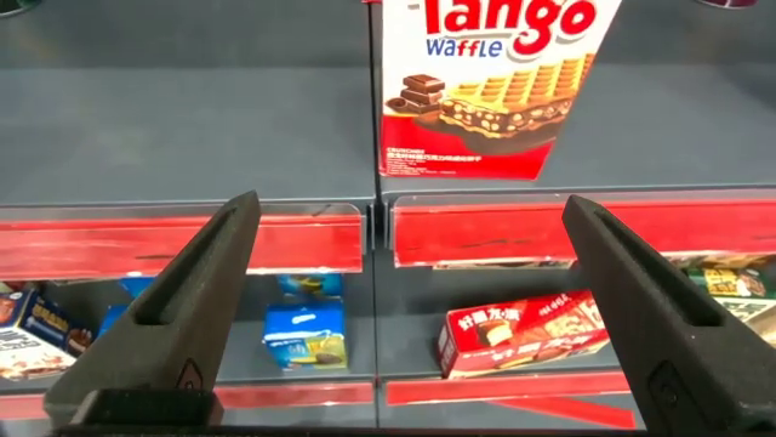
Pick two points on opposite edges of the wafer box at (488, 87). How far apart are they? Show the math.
True span ~ 9.6 cm
Opposite edges: (382, 86), (578, 89)
Span in the image = sqrt((578 - 382)**2 + (89 - 86)**2) = 196 px
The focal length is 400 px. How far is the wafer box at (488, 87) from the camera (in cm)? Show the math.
Depth = focal length * true span / span in the image = 400 * 9.6 / 196 = 19.6 cm
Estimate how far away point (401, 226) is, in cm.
23.9
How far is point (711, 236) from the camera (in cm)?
25.1
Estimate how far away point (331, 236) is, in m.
0.240
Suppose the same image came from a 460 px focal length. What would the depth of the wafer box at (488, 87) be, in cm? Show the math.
Depth = focal length * true span / span in the image = 460 * 9.6 / 196 = 22.5 cm
